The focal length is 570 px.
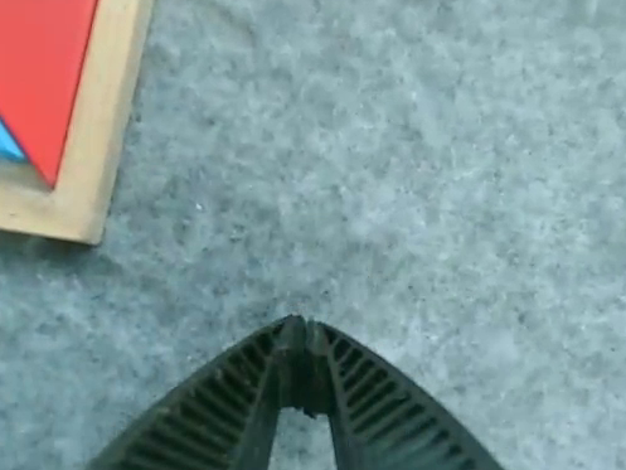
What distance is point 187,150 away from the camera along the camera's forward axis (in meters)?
0.14

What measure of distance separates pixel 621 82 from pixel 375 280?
83 millimetres

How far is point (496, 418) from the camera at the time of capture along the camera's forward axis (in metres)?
0.13

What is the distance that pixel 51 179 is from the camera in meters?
0.13

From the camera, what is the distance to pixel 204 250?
0.14 metres

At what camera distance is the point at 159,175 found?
136 mm

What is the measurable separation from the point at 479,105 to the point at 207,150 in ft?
0.23

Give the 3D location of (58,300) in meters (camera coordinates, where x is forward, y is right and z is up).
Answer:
(0.132, -0.057, -0.015)

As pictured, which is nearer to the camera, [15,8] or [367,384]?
[367,384]

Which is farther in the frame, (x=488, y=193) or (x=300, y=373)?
(x=488, y=193)

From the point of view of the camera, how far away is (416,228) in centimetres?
13.7

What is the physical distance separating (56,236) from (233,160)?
4.2 cm

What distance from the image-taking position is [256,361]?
0.11 m

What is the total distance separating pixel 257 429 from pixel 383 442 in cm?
2.2

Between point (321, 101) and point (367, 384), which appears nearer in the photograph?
point (367, 384)

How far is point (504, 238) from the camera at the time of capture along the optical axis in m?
0.14

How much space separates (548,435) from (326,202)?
0.08 metres

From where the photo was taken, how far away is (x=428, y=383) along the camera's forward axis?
13.4 centimetres

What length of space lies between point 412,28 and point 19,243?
0.11 m

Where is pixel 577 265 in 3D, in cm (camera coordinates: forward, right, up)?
(13.8, 6.5, -0.7)

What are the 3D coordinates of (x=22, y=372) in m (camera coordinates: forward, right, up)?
(0.130, -0.064, -0.030)
